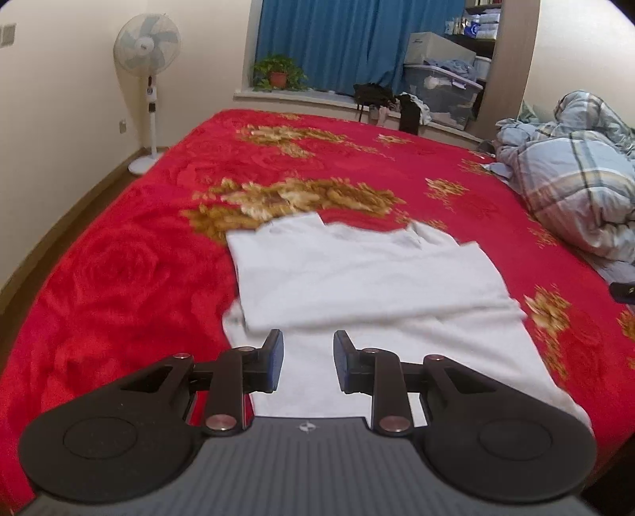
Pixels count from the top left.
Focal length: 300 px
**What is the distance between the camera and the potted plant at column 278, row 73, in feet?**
Around 6.4 feet.

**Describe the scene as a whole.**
A bedroom is seen from behind a dark two-jawed gripper, with a white garment spread on a red bed cover patterned with gold flowers. A white fan stands in the left corner, and a blue curtain hangs behind a sill holding a plant and boxes. Crumpled plaid bedding is heaped on the right.

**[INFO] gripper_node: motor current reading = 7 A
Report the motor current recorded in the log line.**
7 A

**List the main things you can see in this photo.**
Bed, white garment, fan, plant, curtain, storage boxes, plaid bedding, gripper

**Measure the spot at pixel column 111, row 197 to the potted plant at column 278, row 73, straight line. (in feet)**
It comes to 5.0 feet.

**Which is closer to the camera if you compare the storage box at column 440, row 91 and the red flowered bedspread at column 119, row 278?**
The red flowered bedspread, it seems.

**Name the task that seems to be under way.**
Folding a white garment

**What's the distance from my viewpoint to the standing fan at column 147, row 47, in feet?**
Looks like 3.9 feet.

